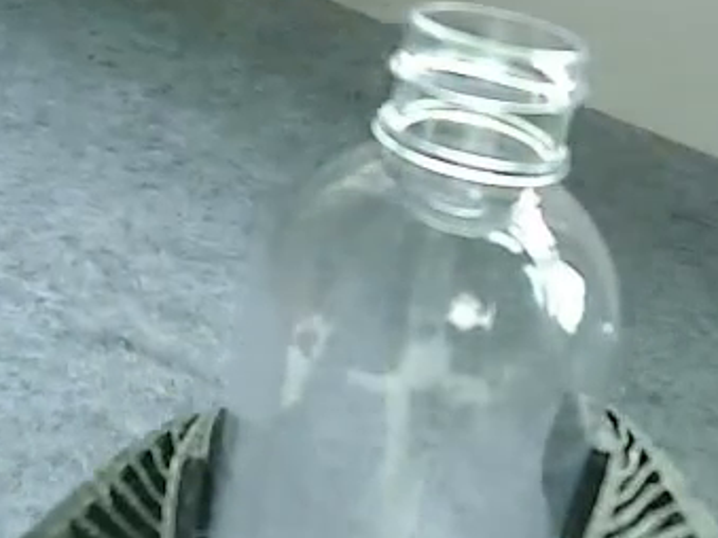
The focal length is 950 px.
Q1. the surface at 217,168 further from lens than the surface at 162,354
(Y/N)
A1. Y

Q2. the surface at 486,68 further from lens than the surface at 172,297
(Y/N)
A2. N

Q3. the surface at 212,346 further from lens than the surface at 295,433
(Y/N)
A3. Y

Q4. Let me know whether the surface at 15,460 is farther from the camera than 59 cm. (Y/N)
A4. N

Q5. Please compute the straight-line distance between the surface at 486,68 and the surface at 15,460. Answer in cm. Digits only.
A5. 19

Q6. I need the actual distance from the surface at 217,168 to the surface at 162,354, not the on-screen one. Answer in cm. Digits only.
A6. 10

